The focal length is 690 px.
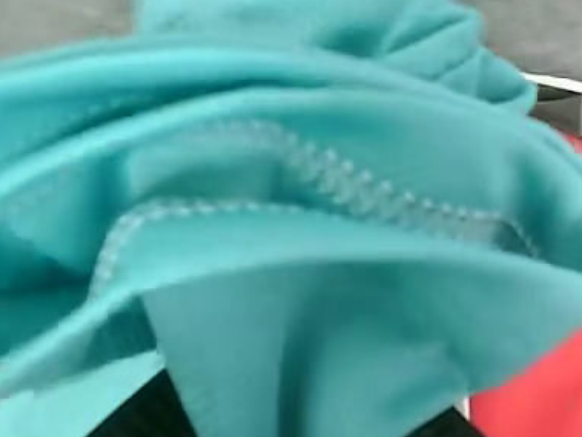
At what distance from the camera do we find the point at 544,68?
0.268 metres

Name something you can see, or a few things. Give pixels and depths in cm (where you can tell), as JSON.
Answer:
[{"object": "teal shirt", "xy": [298, 224]}, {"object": "red shirt", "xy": [576, 379], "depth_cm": 18.8}]

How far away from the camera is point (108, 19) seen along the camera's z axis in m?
0.252

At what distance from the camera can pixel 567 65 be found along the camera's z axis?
0.886 feet

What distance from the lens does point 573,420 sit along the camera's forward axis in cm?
18.6

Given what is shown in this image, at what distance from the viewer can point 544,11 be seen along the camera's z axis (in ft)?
0.892

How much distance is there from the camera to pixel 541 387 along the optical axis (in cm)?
18.7

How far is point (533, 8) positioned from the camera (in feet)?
0.891
